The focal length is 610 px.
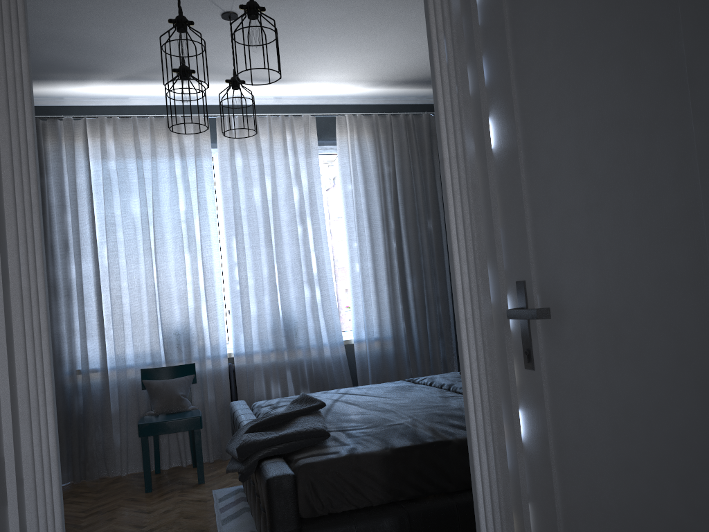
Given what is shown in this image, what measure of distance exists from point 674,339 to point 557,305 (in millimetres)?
330

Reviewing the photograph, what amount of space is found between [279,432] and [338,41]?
9.45ft

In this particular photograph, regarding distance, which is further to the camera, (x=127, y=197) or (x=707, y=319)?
(x=127, y=197)

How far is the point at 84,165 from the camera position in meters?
4.77

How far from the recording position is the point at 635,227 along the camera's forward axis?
1.08 metres

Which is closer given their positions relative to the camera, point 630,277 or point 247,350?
point 630,277

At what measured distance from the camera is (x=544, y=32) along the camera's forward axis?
4.26 feet

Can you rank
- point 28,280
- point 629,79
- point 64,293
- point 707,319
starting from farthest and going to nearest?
point 64,293 → point 28,280 → point 629,79 → point 707,319

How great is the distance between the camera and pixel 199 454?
4.26 m

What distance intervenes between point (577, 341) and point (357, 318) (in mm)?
4000

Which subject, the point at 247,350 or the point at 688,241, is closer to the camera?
the point at 688,241

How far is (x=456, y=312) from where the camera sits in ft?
5.25

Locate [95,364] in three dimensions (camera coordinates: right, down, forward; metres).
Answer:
(-1.99, 0.68, 4.72)

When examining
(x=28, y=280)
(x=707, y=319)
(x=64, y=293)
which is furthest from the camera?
(x=64, y=293)

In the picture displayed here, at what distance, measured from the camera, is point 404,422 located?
275 cm

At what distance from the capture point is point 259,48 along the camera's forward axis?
9.29 feet

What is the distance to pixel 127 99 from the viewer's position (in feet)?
16.6

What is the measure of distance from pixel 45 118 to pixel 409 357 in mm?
3482

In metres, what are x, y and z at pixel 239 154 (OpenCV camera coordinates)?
(-0.95, -1.01, 5.08)

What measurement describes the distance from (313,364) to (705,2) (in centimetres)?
442

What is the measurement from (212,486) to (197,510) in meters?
0.49

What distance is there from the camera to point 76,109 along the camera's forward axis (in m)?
4.97

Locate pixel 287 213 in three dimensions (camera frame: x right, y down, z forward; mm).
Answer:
(-559, -525, 5134)
